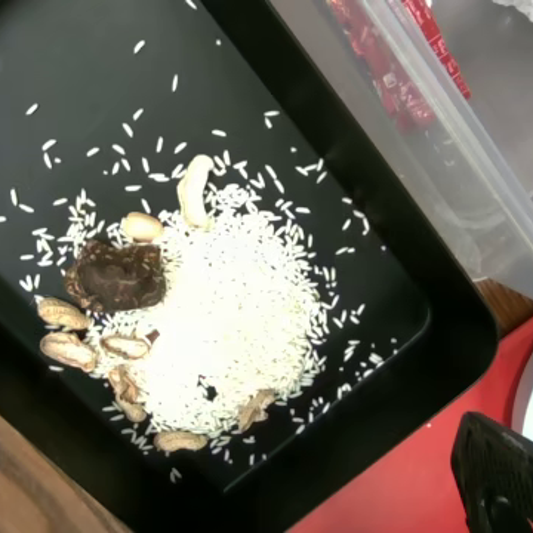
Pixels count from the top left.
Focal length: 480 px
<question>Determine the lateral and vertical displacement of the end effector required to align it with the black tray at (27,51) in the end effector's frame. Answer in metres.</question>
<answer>To center the black tray at (27,51) on the tool axis, the gripper moves 0.083 metres left and 0.066 metres up.</answer>
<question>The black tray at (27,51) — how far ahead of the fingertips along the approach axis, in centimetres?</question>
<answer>15.1 centimetres in the pointing direction.</answer>
